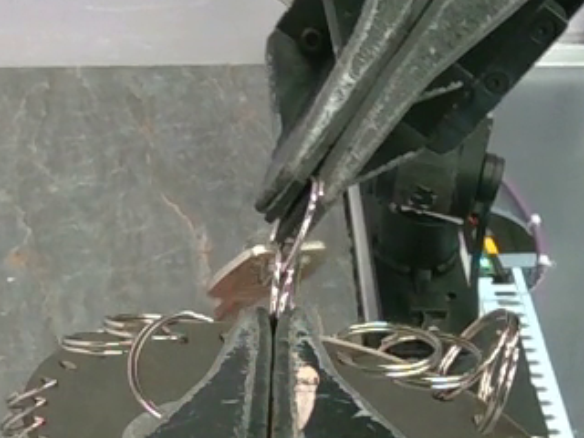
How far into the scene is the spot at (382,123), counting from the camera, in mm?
155 mm
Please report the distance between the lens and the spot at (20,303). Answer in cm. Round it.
59 cm
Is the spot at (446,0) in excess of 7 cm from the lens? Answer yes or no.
yes
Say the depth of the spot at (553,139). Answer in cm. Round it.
74 cm
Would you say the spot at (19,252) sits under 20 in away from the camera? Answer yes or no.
no
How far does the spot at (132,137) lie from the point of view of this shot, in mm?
725 mm
